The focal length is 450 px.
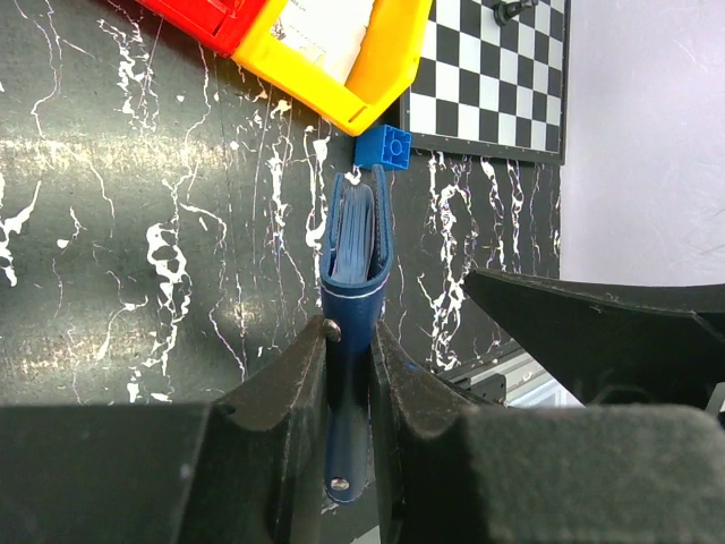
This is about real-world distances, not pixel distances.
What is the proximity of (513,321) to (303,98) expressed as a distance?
0.792ft

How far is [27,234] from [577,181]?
0.658 metres

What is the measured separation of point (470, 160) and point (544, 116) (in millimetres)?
140

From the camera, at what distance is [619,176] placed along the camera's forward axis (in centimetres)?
60.3

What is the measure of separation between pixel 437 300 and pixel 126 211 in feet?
1.092

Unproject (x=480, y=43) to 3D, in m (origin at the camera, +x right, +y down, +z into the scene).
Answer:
(0.137, -0.251, 0.476)

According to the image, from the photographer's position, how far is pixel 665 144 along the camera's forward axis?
0.556m

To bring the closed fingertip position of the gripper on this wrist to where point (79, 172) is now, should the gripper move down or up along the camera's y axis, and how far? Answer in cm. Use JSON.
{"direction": "up", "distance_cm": 8.3}

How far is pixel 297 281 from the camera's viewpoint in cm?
38.7

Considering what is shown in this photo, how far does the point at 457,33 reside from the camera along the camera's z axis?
451 millimetres

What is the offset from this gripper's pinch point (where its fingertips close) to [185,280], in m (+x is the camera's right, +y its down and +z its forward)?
(-0.123, -0.015, 0.177)

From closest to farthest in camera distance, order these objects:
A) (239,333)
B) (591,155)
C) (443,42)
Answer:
(239,333)
(443,42)
(591,155)

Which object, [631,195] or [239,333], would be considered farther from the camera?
[631,195]

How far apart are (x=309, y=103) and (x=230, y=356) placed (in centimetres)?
20.8

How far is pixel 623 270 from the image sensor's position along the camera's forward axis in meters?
0.620

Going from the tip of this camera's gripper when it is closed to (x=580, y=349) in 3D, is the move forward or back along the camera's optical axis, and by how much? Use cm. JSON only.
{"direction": "forward", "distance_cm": 1.9}

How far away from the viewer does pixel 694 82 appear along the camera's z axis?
524 millimetres

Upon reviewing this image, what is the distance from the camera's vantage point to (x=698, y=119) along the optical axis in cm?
52.7

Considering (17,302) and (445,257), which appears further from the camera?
(445,257)

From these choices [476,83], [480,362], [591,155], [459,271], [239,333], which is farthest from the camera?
[591,155]

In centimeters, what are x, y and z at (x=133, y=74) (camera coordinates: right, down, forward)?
(-14.7, -13.4, 29.2)

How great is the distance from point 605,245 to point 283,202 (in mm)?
494

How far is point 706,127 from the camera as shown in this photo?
522 mm

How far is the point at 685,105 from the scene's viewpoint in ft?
1.753

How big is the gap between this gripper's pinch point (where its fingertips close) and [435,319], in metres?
0.371

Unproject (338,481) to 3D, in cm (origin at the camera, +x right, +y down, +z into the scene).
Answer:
(-0.6, 7.2, 15.5)

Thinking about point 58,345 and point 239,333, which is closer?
point 58,345
